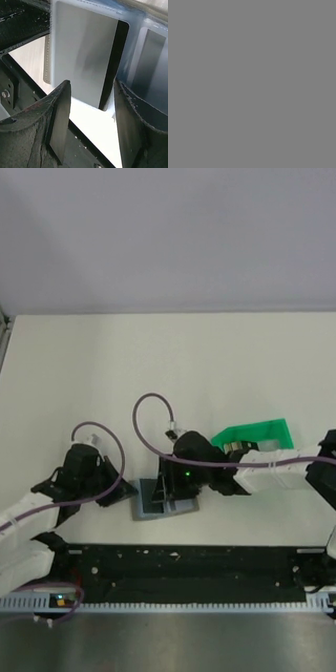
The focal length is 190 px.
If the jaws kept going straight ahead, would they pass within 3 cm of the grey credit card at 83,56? yes
